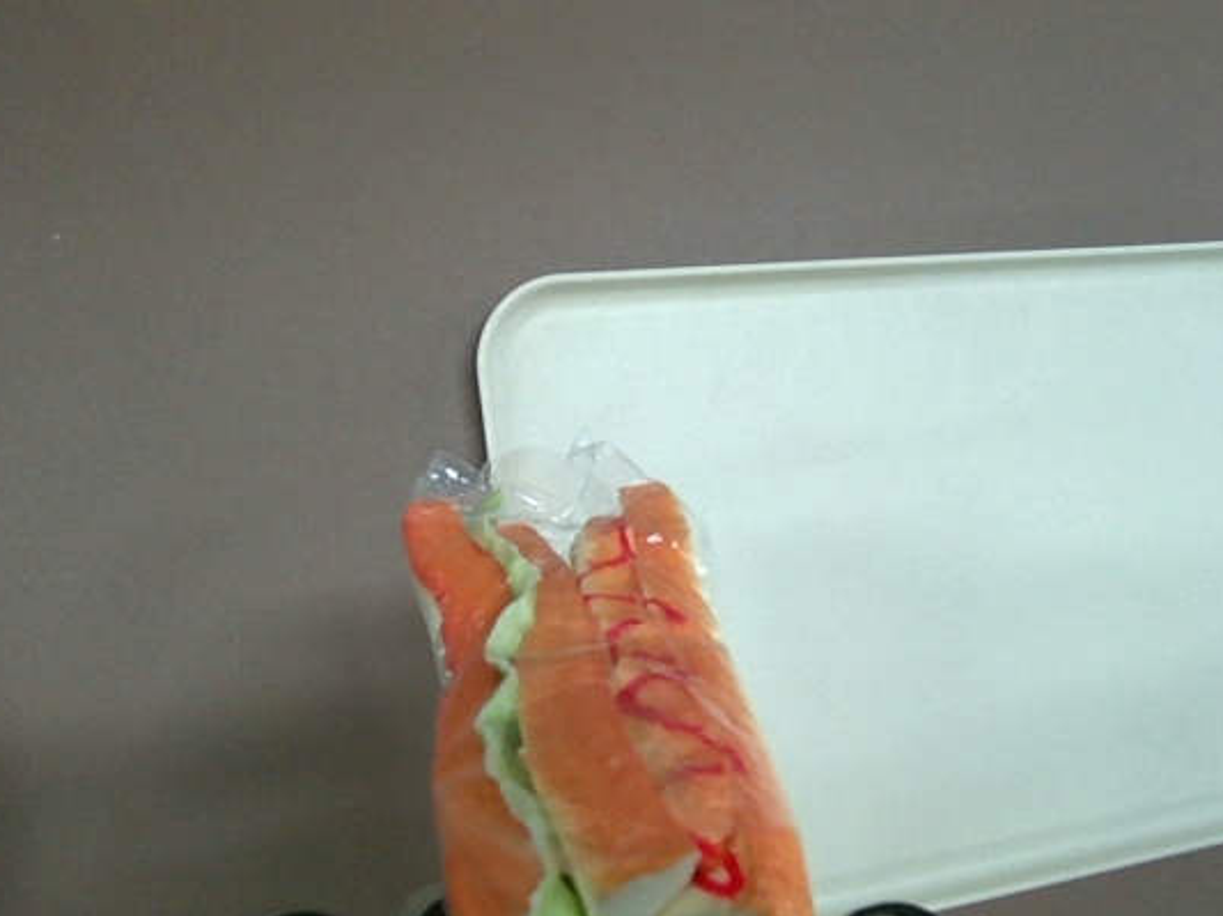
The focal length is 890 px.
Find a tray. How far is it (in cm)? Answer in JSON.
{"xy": [1015, 494], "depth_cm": 37.9}
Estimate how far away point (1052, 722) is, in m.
0.385
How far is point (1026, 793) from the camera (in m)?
0.383
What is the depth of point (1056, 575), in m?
0.384
